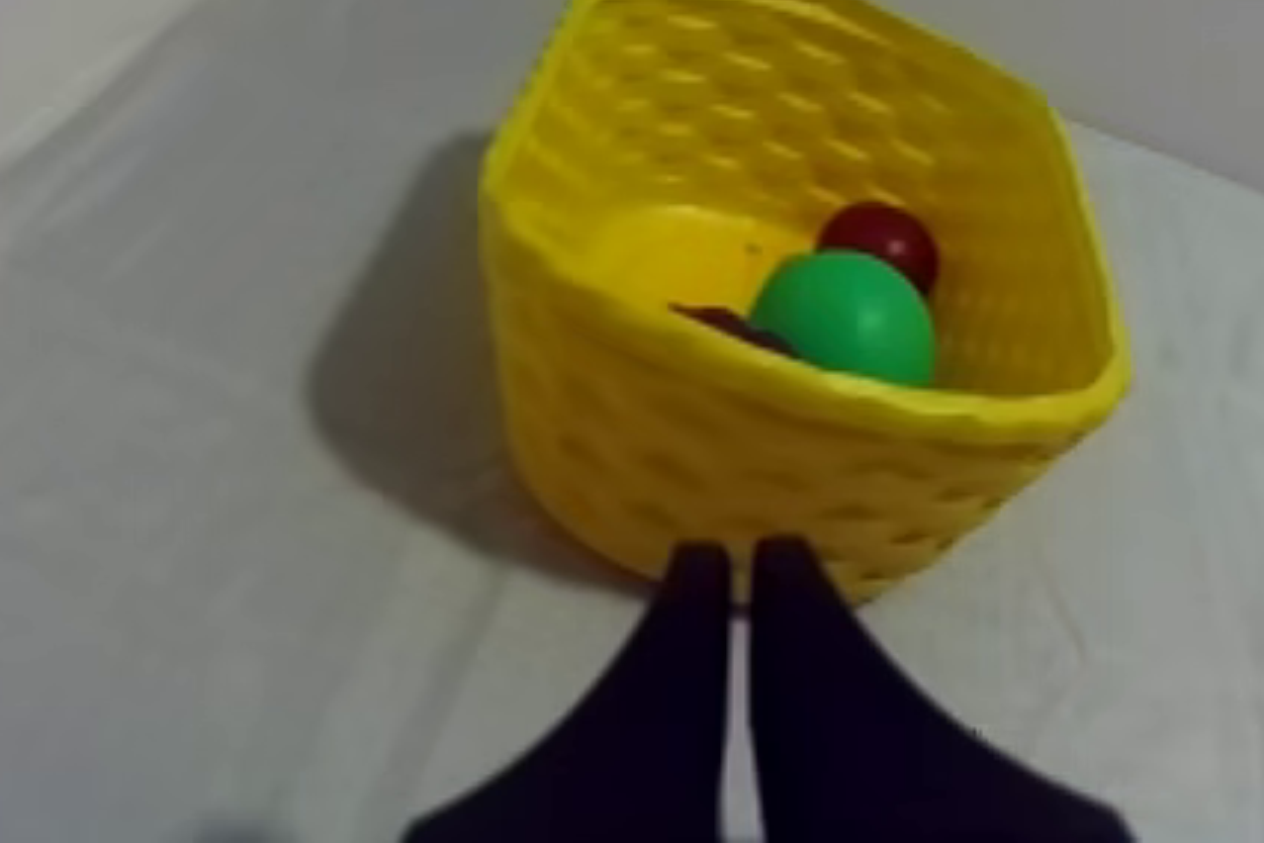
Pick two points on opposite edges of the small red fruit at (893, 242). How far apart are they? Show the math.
Actual size: about 4.2 cm
Endpoints: (834, 216), (939, 263)
Size in the image = sqrt((939 - 834)^2 + (263 - 216)^2) = 115 px
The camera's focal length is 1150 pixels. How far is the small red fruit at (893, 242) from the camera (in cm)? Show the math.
Distance = focal length * actual size / size in the image = 1150 * 4.2 / 115 = 42.0 cm
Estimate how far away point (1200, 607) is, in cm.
31.5
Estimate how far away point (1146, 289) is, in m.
0.445
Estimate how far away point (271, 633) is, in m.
0.260
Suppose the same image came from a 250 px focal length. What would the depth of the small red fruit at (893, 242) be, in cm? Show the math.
Distance = focal length * actual size / size in the image = 250 * 4.2 / 115 = 9.1 cm
